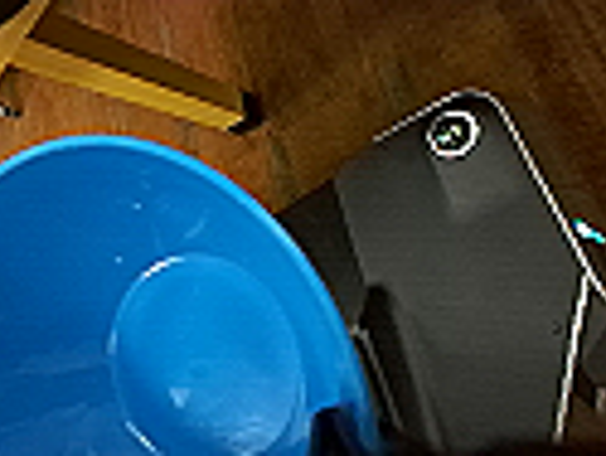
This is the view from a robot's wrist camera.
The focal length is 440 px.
Operator: how far the blue bowl located at <123, 312> from the spot at <453, 288>
Answer in a sentence.
Robot: Measured in 3D, the distance from the blue bowl located at <123, 312> to the spot at <453, 288> is 39.0 centimetres.
Operator: How far does the blue bowl located at <123, 312> lie from the point of view of this shot? Answer in a sentence.
Robot: The photo places the blue bowl located at <123, 312> at a depth of 19.3 centimetres.
Operator: Nearer to camera: the spot at <356, 235>, or the spot at <65, 123>? Answer in a sentence.
Robot: Between the spot at <356, 235> and the spot at <65, 123>, the one closer to the camera is the spot at <356, 235>.
Operator: What is the depth value of the spot at <559, 109>? Answer in a sentence.
Robot: The z-distance from the camera to the spot at <559, 109> is 71.1 centimetres.
Operator: does the spot at <31, 244> exceed 9 centimetres in distance from the camera
Write 1 for yes and 0 for no.
Robot: 1
Operator: The spot at <312, 361> — depth? Tell me briefly.
Robot: The depth of the spot at <312, 361> is 14.7 centimetres.
Operator: The spot at <152, 414> is how far from the camera? Answer in a sentence.
Robot: The spot at <152, 414> lies at roughly 17.4 centimetres from the camera.
Operator: How far into the scene is the spot at <453, 288>, counting from the camera? Answer in a sentence.
Robot: The camera sees the spot at <453, 288> at a depth of 49.4 centimetres.
